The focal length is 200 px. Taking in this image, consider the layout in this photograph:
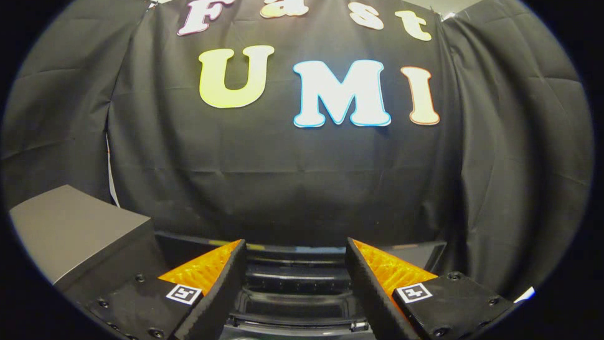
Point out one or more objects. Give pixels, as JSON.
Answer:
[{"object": "washing machine", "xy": [294, 304]}]

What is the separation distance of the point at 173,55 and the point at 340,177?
974 mm

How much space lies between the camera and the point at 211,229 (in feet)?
2.668

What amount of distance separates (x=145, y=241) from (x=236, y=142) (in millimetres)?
587

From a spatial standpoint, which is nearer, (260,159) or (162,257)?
(162,257)

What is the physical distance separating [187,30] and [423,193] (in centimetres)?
143.0

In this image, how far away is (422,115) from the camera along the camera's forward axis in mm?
715

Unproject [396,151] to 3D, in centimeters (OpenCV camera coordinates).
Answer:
(37.2, -8.3, 73.7)

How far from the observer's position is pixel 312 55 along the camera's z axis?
0.698 m

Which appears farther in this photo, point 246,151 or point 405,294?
point 246,151

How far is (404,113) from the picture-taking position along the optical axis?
0.714 m

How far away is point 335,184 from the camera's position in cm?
74.9

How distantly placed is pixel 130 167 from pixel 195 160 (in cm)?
36.3

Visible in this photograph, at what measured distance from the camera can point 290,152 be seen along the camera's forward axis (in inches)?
29.23

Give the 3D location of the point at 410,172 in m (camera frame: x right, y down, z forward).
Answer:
(0.443, 0.016, 0.757)

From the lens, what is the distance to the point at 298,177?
75.0cm

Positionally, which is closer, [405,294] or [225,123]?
[405,294]

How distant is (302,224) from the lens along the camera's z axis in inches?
30.75
